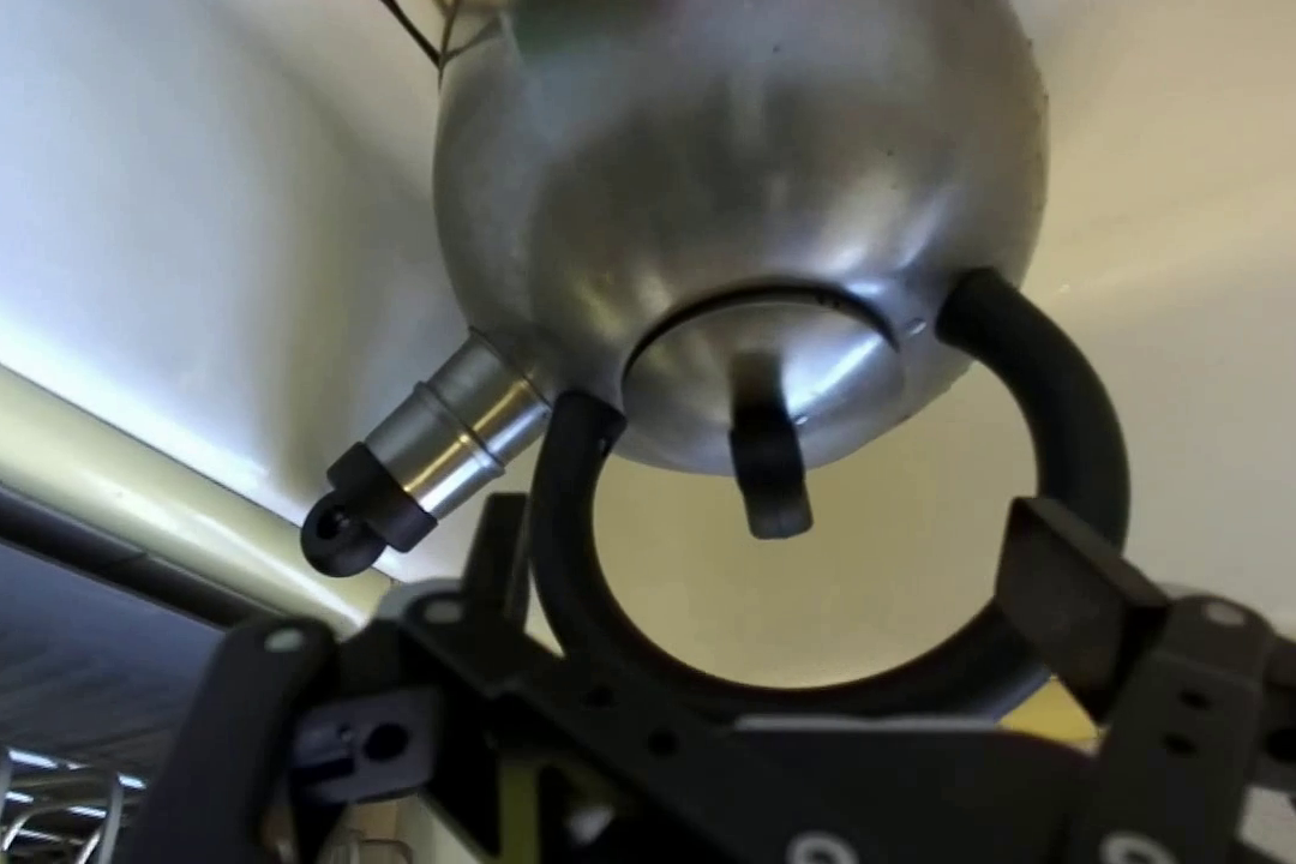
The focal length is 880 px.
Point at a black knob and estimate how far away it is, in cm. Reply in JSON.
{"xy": [769, 481], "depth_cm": 21.7}
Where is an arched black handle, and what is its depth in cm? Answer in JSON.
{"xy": [1089, 420], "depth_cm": 19.4}
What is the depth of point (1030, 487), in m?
0.371
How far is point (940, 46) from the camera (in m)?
0.210
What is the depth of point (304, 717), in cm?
9.6
